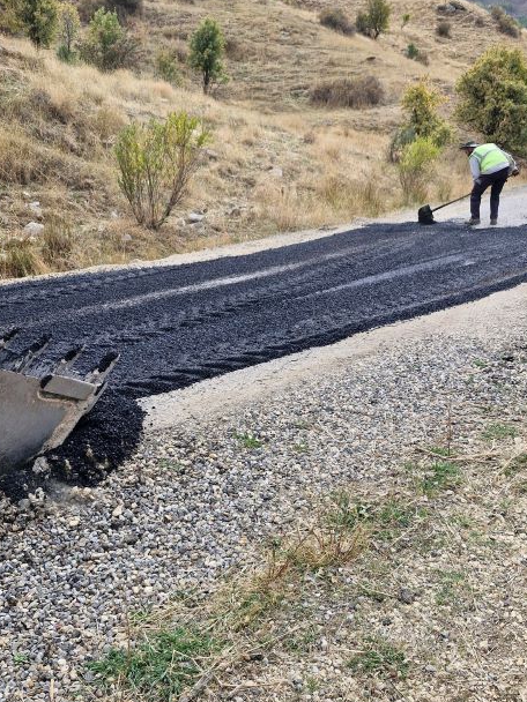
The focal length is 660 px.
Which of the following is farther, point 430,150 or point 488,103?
point 488,103

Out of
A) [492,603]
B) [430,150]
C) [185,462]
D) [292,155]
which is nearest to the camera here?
[492,603]

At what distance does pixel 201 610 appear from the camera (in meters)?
2.70

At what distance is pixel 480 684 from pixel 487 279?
246 inches

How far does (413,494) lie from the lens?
11.7 feet

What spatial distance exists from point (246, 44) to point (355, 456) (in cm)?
3673

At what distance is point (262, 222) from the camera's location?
40.3 feet

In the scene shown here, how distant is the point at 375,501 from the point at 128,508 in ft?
4.29

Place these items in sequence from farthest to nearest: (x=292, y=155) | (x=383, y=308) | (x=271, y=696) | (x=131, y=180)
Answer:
1. (x=292, y=155)
2. (x=131, y=180)
3. (x=383, y=308)
4. (x=271, y=696)

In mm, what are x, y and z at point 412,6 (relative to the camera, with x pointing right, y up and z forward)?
(13642, 31539, 62637)

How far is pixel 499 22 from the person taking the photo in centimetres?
5540

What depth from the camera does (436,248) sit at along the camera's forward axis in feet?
32.2

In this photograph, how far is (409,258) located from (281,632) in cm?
727

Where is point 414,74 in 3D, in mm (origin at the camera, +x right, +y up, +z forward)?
(7921, 14460, 35564)

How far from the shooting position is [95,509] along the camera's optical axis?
11.0 feet

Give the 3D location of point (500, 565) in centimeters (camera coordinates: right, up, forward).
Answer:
(111, -101, 302)

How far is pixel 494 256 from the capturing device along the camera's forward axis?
30.0 ft

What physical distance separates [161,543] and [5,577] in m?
0.71

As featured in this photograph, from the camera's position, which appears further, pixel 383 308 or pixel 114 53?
pixel 114 53

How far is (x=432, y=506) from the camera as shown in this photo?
3461 millimetres

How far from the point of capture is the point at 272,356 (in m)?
5.61

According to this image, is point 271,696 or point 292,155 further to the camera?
point 292,155

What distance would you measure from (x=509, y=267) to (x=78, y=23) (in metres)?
28.4
